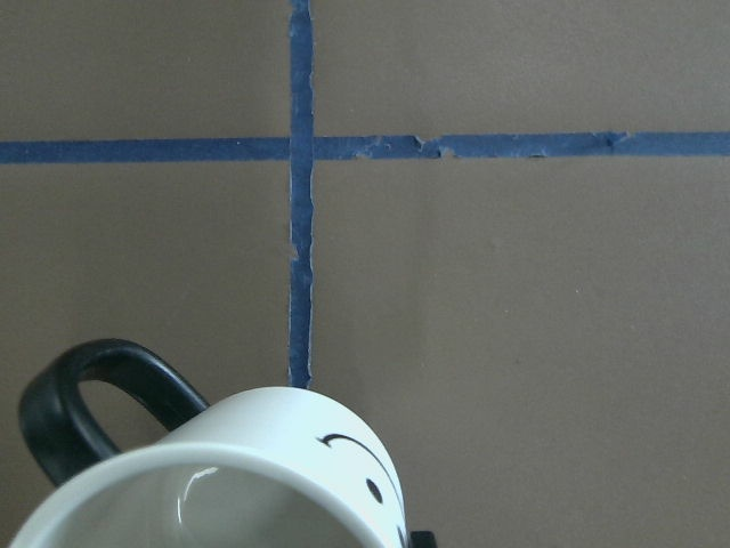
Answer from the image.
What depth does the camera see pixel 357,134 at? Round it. 22 cm
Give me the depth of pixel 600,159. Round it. 22 cm
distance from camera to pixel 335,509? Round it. 12 cm
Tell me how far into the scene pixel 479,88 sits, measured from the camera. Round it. 22 cm
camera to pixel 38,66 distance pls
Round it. 23 cm
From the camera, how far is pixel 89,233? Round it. 23 cm
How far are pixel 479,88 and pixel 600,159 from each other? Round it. 6 cm
